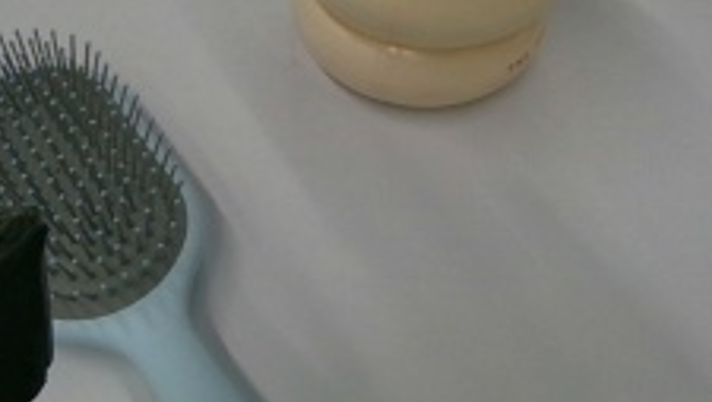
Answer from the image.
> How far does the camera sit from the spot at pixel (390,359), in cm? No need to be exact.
approx. 22cm
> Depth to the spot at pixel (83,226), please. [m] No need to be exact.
approx. 0.22m
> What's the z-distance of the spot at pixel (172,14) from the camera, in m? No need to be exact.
approx. 0.29m
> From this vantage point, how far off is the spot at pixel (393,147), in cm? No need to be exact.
approx. 26cm
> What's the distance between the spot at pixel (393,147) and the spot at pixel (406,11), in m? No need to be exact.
approx. 0.06m
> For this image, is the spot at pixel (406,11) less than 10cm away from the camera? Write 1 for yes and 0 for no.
0
